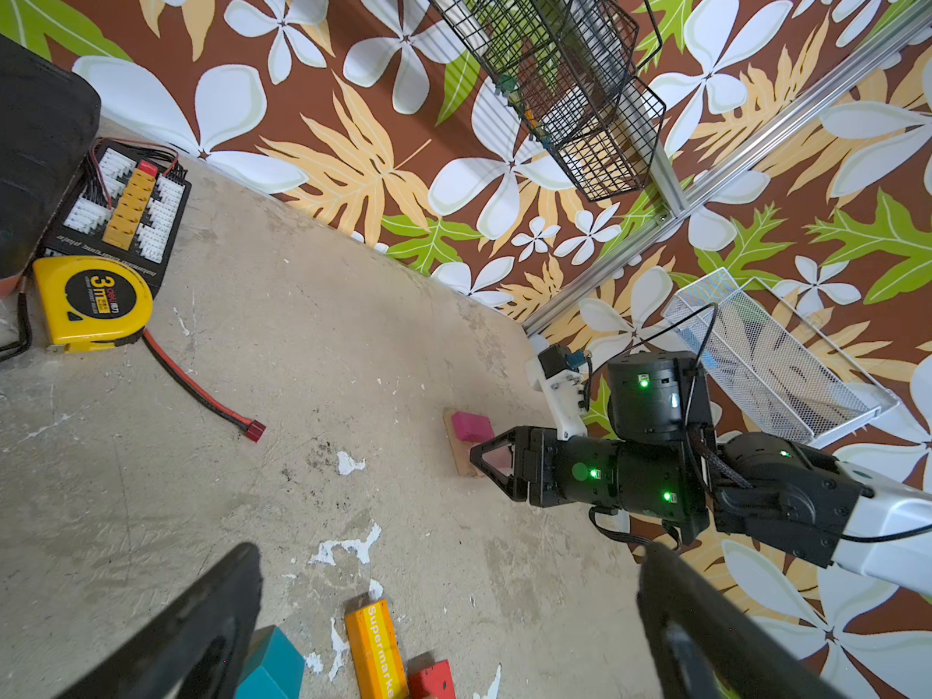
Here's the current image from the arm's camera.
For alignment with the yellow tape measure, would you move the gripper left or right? left
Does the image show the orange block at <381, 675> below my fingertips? yes
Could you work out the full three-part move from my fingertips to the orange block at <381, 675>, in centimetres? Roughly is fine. left by 4; down by 22; forward by 8
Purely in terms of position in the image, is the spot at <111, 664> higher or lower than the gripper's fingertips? lower
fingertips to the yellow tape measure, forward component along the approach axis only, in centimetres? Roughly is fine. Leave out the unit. 18
